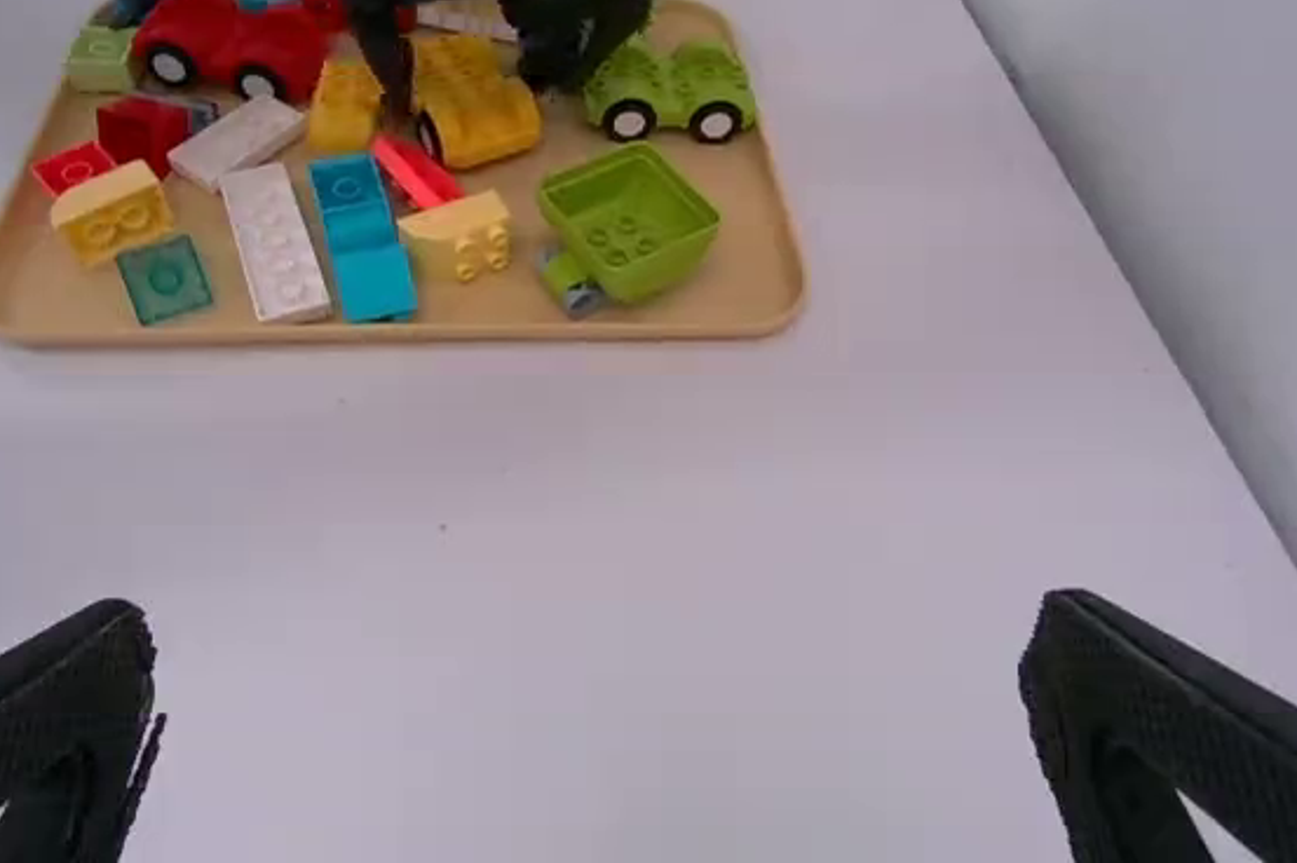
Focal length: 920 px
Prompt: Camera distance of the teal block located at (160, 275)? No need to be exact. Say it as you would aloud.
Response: Forty-one centimetres.

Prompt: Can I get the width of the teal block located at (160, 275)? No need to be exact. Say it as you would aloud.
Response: Three centimetres.

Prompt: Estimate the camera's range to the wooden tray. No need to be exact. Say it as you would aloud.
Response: Forty-one centimetres.

